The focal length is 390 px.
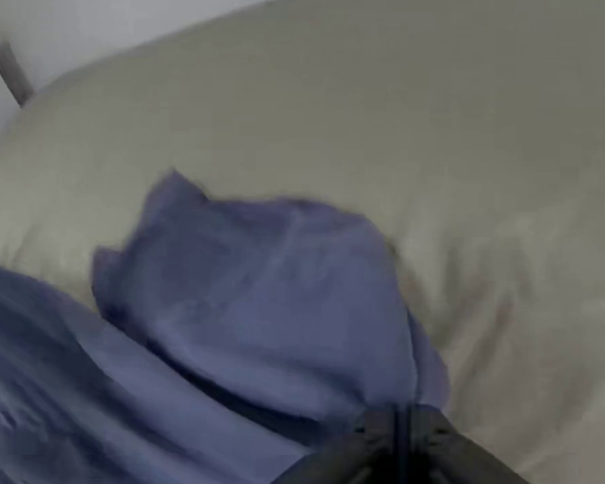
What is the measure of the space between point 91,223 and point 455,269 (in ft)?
1.31

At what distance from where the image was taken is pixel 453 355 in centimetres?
20.6

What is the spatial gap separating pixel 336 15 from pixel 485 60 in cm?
34.6

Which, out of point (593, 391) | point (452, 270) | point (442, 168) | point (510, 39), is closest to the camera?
point (593, 391)

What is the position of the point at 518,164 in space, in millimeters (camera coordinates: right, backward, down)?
(170, -270, -63)

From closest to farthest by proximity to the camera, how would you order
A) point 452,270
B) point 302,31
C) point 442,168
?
point 452,270, point 442,168, point 302,31

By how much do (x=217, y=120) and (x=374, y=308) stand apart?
0.35 meters

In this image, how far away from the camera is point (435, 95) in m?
0.36

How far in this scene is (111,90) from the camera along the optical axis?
2.473 feet

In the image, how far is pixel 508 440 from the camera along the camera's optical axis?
6.56 inches

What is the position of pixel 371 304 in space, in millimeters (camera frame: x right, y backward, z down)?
(39, -220, 37)

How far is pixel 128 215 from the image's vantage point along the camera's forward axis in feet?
1.33

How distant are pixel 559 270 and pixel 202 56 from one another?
2.295 ft

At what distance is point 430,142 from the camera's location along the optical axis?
318 mm

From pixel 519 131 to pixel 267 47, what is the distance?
1.496ft

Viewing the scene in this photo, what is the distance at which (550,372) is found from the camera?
0.582 feet

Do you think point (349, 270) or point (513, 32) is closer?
point (349, 270)

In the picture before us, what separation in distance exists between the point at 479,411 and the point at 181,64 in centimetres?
73.7

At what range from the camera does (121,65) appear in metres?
0.90

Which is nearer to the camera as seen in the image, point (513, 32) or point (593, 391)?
point (593, 391)

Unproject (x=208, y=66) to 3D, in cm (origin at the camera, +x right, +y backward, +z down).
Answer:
(-17.4, -61.8, -29.3)

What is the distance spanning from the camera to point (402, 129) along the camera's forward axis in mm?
340

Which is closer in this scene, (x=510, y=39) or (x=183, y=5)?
(x=510, y=39)
